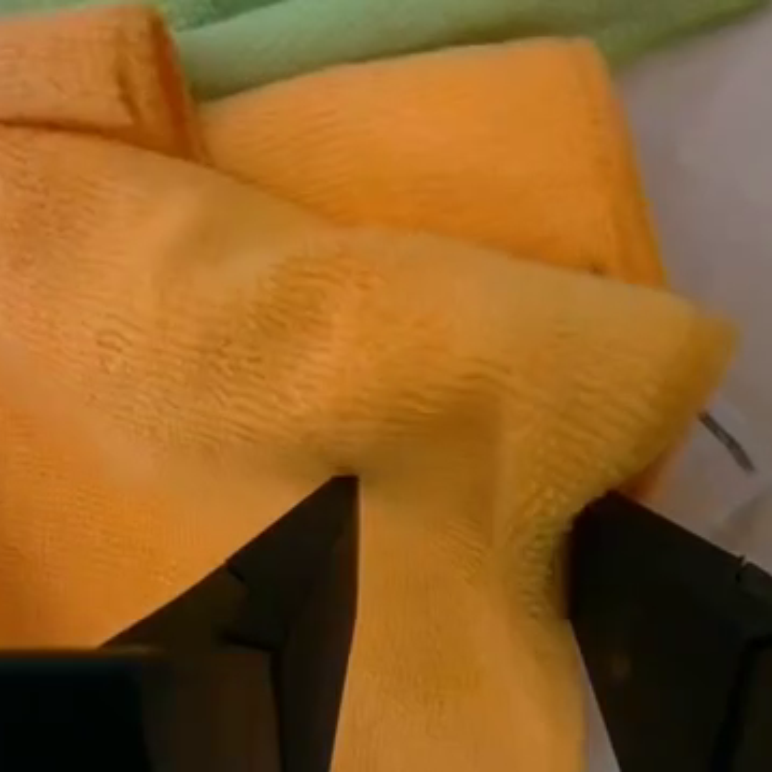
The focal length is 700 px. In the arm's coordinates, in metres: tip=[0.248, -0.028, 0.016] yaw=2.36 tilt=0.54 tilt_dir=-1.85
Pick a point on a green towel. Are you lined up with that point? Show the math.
Green towel: pixel (250, 41)
Spot straight below the gripper: (453, 515)
Gap right in the picture ≈ -0.036 m
Gap up in the picture ≈ 0.085 m
Picture right, in the arm's axes = (cos(yaw), sin(yaw)) = (cos(2.36), sin(2.36)) = (-0.710, 0.704)
Picture up, in the arm's axes = (-sin(yaw), cos(yaw)) = (-0.704, -0.710)
Move = gap right * picture right + gap up * picture up = -0.036 * (-0.710, 0.704) + 0.085 * (-0.704, -0.710) = (-0.034, -0.086) m
New position = tip + move = (0.248, -0.028) + (-0.034, -0.086) = (0.214, -0.114) m
Distance to move = sqrt((-0.034)^2 + (-0.086)^2) = 0.092 m
Lined up (within 0.02 m)? 0.092 >= 0.02, so no
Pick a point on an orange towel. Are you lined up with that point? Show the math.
Orange towel: pixel (54, 351)
Spot straight below the gripper: (453, 515)
Gap right in the picture ≈ -0.061 m
Gap up in the picture ≈ 0.026 m
Picture right, in the arm's axes = (cos(yaw), sin(yaw)) = (cos(2.36), sin(2.36)) = (-0.710, 0.704)
Picture up, in the arm's axes = (-sin(yaw), cos(yaw)) = (-0.704, -0.710)
Move = gap right * picture right + gap up * picture up = -0.061 * (-0.710, 0.704) + 0.026 * (-0.704, -0.710) = (0.025, -0.061) m
New position = tip + move = (0.248, -0.028) + (0.025, -0.061) = (0.273, -0.089) m
Distance to move = sqrt(0.025^2 + (-0.061)^2) = 0.066 m
Lined up (within 0.02 m)? 0.066 >= 0.02, so no
